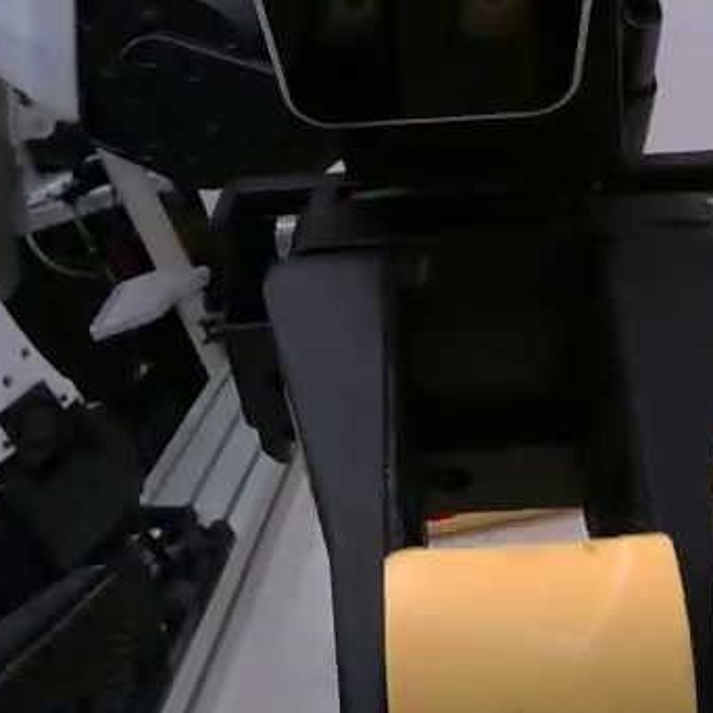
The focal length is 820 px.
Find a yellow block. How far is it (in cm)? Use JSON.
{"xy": [538, 657], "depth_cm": 8.5}
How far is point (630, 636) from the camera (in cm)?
8.6
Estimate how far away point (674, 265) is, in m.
0.13
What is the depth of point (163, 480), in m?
0.67
